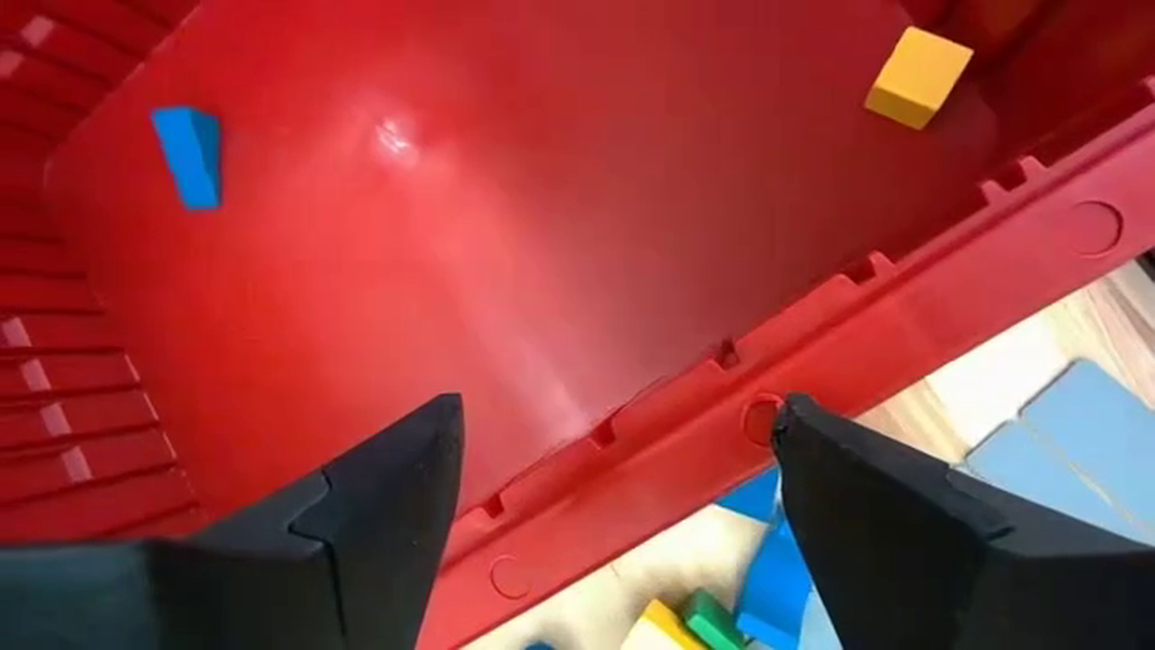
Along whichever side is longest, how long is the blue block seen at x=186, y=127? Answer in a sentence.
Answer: The length of the blue block seen at x=186, y=127 is about 0.07 meters.
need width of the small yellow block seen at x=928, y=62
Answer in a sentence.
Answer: A grasp on the small yellow block seen at x=928, y=62 requires a jaw opening of about 0.03 meters.
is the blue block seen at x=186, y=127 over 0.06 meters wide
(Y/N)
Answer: N
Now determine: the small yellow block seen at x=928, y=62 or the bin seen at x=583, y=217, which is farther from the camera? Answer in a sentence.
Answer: Checking the small yellow block seen at x=928, y=62 against the bin seen at x=583, y=217, the farther from the camera turns out to be the bin.
